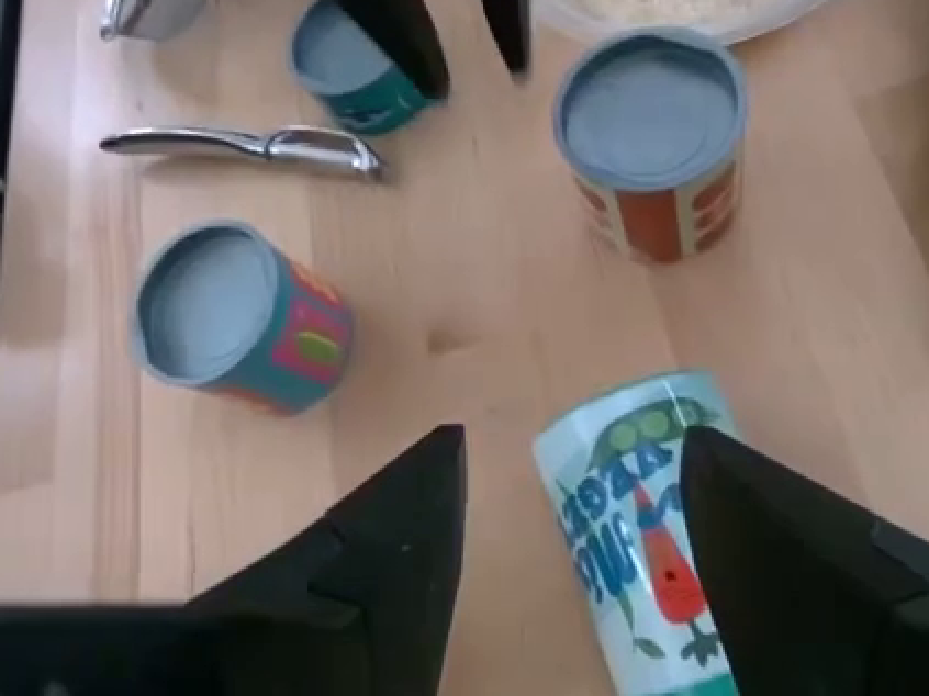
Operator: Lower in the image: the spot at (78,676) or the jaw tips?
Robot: In the image, the spot at (78,676) appears lower than the jaw tips.
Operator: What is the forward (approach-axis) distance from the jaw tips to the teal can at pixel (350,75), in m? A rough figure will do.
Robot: Close to 0.24 m.
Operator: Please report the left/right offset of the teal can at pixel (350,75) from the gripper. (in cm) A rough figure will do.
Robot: From here, 8 cm to the left.
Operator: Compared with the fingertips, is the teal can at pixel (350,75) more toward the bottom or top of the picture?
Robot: The teal can at pixel (350,75) is nearer the top of the picture than the fingertips.
